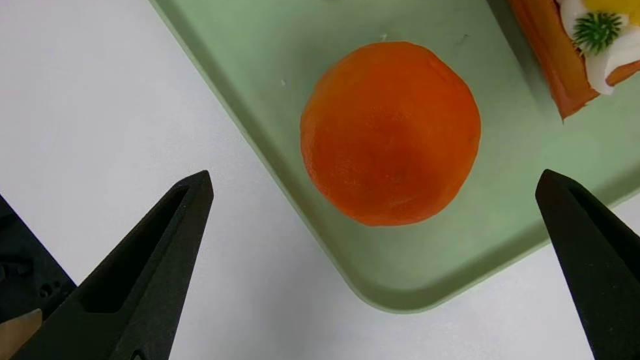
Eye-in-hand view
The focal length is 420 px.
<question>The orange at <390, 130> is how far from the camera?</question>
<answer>~14.3 cm</answer>
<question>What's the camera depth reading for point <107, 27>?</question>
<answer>~21.9 cm</answer>
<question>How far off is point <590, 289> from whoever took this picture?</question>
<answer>~8.8 cm</answer>
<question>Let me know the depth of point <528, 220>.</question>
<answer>~21.5 cm</answer>
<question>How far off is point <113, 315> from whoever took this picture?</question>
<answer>~7.2 cm</answer>
